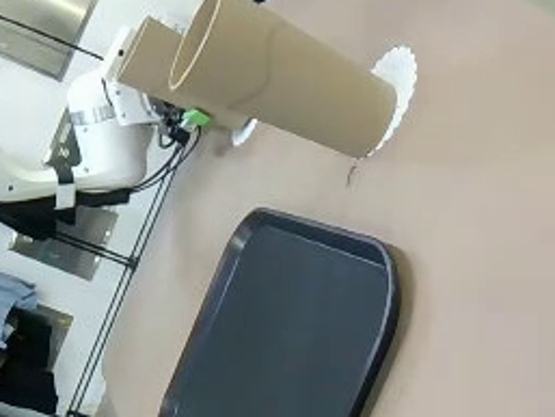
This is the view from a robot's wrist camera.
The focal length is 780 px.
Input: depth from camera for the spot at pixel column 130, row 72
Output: ~89.6 cm
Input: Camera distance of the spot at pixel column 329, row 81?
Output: ~56.5 cm
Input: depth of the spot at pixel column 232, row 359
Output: ~68.1 cm
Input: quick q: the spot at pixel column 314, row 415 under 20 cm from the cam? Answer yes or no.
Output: No
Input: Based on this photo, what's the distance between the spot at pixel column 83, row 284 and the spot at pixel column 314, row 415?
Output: ~388.1 cm
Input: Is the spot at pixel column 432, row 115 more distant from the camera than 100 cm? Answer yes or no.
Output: No
